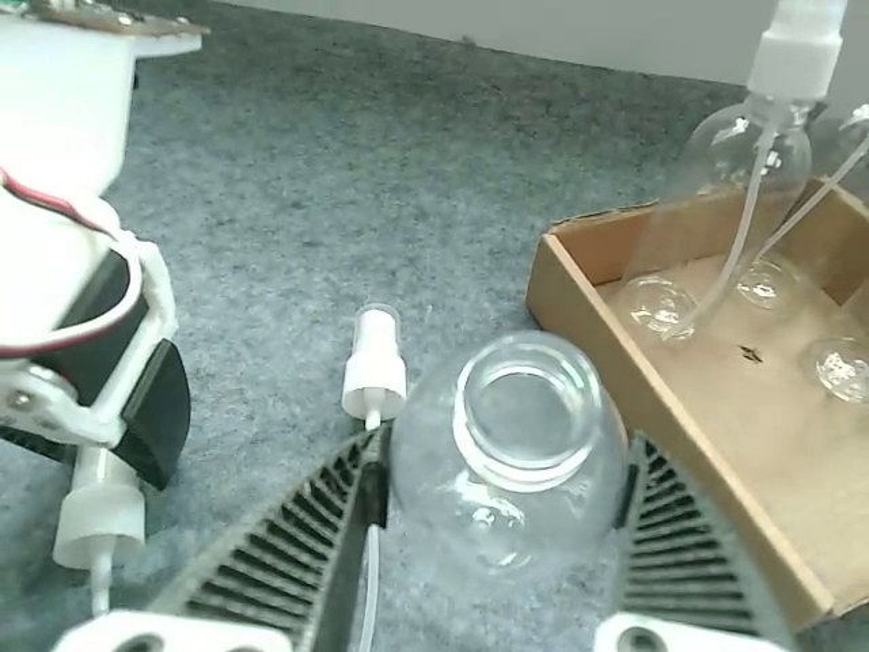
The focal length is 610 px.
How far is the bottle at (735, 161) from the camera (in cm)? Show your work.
Physical span ≈ 4.1 cm
Endpoints: (690, 138), (799, 194)
Apparent span = √((799 − 690)² + (194 − 138)²) = 123 px
Distance from the camera = focal length × physical span ÷ apparent span = 610 × 4.1 ÷ 123 = 20.3 cm
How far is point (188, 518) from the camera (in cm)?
19.3
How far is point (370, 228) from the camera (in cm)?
28.8
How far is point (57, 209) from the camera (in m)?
0.128
